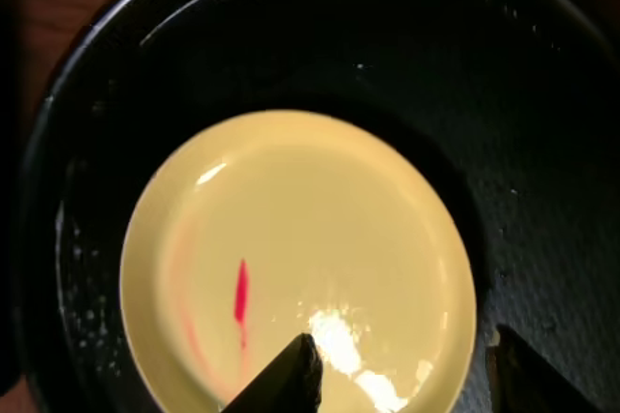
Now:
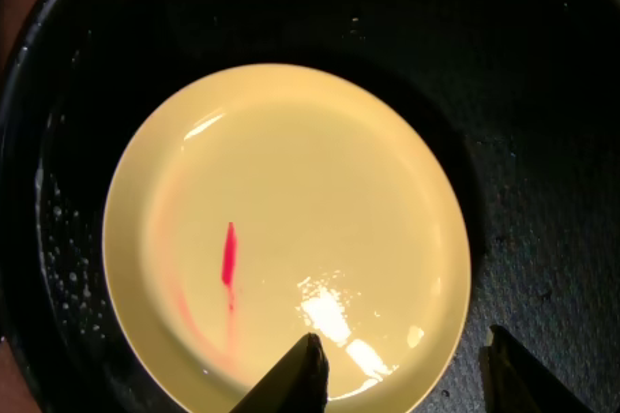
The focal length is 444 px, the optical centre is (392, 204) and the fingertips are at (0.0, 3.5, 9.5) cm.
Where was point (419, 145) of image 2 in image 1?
[422, 184]
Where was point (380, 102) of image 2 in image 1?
[384, 144]
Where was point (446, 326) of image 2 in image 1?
[454, 360]
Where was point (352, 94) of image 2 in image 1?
[356, 136]
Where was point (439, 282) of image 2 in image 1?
[446, 317]
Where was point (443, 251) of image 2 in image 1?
[449, 286]
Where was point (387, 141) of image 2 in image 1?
[392, 180]
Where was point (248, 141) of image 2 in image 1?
[258, 183]
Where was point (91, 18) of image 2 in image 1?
[113, 69]
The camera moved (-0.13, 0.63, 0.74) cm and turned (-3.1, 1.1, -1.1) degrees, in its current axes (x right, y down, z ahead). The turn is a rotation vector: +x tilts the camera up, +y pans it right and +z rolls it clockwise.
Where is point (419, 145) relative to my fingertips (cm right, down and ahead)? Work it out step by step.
Same point in image 1: (422, 184)
Lens distortion: small, but the shift is too small to rely on once the turn is undone
Depth ≈ 19.0 cm
Right of the camera = (x - centre x) × depth / focal length = (419 - 392) × 19.0 / 444 = 1.2 cm
Down from the camera = (y - centre y) × depth / focal length = (145 - 204) × 19.0 / 444 = -2.5 cm
Offset = (right, down, depth) - fingertips = (1.2, -2.5, 19.0) - (0.0, 3.5, 9.5) = (1.2, -6.0, 9.5) cm
If I closed now, would that point be between the fingertips? no
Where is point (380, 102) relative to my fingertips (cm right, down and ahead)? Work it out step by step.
Same point in image 1: (384, 144)
Lens distortion: small
Without the rotation = (384, 144) rotated by (3.1, -1.1, 1.1) degrees = (377, 119)
Shift in y = 119 - 102 = 17 px
Pixels from centre = 119 - 204 = -85 px
Depth = (focal length × move down - pixels from centre × move ahead) / shift = (444 × 0.63 - (-85) × 0.74) / 17 = (279.72 - (-62.9)) / 17 = 342.62 / 17 = 20.2 cm
Right of the camera = (x - centre x) × depth / focal length = (380 - 392) × 20.2 / 444 = -0.5 cm
Down from the camera = (y - centre y) × depth / focal length = (102 - 204) × 20.2 / 444 = -4.6 cm
Offset = (right, down, depth) - fingertips = (-0.5, -4.6, 20.2) - (0.0, 3.5, 9.5) = (-0.5, -8.1, 10.7) cm
If I closed now, would that point be between the fingertips? no
